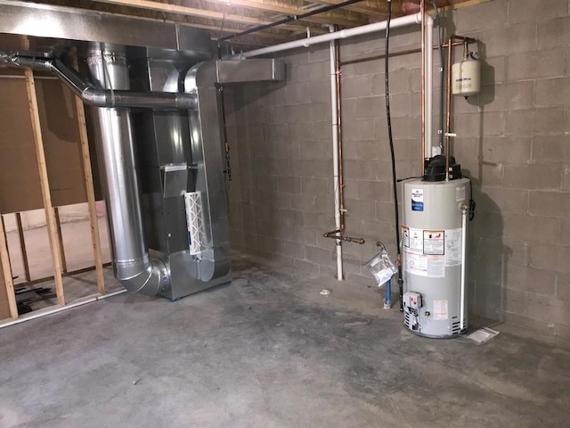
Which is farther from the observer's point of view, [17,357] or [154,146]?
[154,146]

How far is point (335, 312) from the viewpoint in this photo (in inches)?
134

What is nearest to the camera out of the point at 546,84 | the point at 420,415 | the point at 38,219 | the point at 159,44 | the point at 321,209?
the point at 420,415

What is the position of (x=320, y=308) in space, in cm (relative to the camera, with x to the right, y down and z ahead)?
(28, 75, 350)

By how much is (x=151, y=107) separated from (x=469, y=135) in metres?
2.31

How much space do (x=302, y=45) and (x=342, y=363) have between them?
2647mm

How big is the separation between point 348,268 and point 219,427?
7.08 ft

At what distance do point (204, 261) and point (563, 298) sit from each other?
2.67 m

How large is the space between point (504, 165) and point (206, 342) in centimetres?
231

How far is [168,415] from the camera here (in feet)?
7.50

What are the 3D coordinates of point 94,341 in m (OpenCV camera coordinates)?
(-1.35, 0.91, 3.16)

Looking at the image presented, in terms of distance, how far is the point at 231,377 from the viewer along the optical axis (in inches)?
102

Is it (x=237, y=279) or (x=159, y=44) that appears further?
(x=237, y=279)

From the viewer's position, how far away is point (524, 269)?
2.93m

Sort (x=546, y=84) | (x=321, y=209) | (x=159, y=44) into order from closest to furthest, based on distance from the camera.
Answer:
(x=546, y=84) → (x=159, y=44) → (x=321, y=209)

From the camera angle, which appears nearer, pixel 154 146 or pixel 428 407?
pixel 428 407

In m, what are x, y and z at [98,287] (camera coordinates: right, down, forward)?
(-1.73, 0.68, 4.13)

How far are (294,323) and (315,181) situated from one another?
4.78ft

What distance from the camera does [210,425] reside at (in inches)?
86.1

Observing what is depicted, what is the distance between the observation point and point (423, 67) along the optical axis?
2.94 metres

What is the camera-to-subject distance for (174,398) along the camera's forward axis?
2.43 metres

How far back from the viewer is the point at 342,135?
3865mm

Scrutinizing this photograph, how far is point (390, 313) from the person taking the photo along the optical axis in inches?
131
